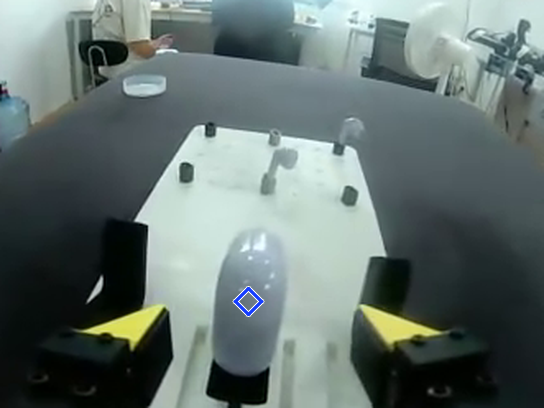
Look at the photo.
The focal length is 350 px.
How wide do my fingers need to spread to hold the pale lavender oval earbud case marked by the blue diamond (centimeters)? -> 2.2cm
